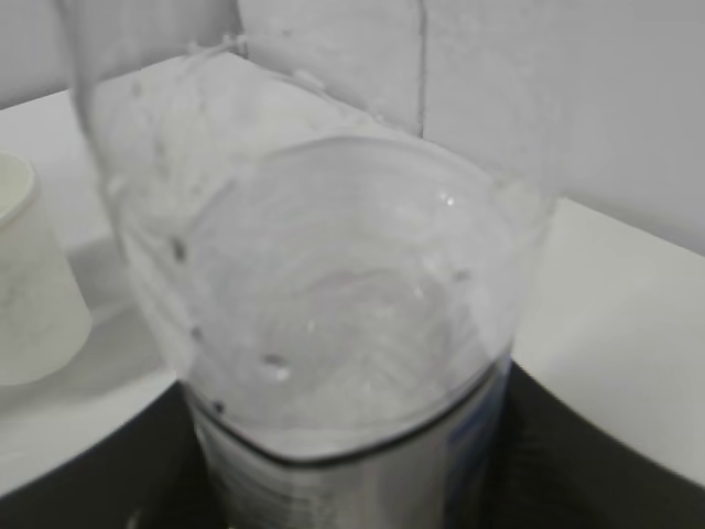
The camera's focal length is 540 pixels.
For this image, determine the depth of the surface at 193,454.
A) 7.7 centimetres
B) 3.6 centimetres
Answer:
A)
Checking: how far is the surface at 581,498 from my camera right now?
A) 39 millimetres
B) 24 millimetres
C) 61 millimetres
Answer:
C)
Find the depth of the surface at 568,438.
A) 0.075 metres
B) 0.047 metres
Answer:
A)
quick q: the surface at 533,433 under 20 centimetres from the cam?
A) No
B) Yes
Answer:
B)
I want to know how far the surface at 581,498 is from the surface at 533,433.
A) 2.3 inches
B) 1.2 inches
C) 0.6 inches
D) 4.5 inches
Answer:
C)
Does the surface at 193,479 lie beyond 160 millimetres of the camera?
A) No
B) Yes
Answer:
A)
